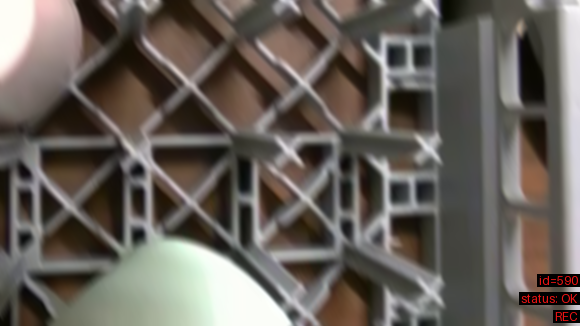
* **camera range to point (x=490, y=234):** 0.288 metres
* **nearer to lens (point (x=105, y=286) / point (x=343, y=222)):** Point (x=105, y=286)
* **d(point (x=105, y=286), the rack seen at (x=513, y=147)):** 0.178 metres
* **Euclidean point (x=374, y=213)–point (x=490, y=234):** 0.055 metres
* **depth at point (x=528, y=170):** 0.352 metres
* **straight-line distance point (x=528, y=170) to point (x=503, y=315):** 0.098 metres
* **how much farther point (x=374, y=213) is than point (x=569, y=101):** 0.076 metres
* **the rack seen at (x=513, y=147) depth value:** 0.280 metres
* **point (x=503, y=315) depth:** 0.285 metres
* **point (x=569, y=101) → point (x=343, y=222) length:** 0.119 metres
